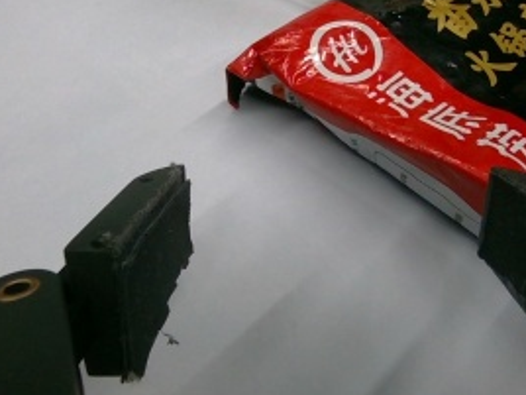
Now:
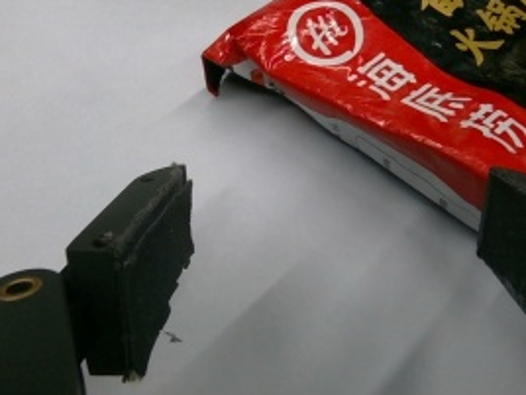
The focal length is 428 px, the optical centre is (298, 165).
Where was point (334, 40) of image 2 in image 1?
[354, 58]
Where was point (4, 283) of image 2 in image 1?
on the gripper
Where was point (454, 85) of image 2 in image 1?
[469, 105]
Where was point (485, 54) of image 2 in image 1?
[499, 75]
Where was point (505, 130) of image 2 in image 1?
[519, 149]
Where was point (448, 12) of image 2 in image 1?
[463, 34]
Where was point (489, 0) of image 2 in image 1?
[502, 24]
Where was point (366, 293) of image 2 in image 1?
[382, 303]
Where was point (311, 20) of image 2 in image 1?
[332, 38]
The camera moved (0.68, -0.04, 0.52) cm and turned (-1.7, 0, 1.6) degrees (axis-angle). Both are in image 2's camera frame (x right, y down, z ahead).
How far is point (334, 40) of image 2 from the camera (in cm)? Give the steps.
Match in image 1: (354, 58)
Lens distortion: small
Corrected for the turn = (354, 58) rotated by (1.7, 0, -1.6) degrees = (351, 43)
Parallax in x = 351 - 334 = 17 px
Pixels from centre = 351 - 298 = 53 px
Depth = (focal length · move right - pixels from centre · move ahead) / parallax = (428 · 0.68 - 53 · 0.52) / 17 = (291.04 - 27.56) / 17 = 263.48 / 17 = 15.5 cm
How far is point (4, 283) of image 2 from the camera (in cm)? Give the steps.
Match in image 1: it moves with the camera, so can't triangulate
Estimated depth ≈ 6.6 cm
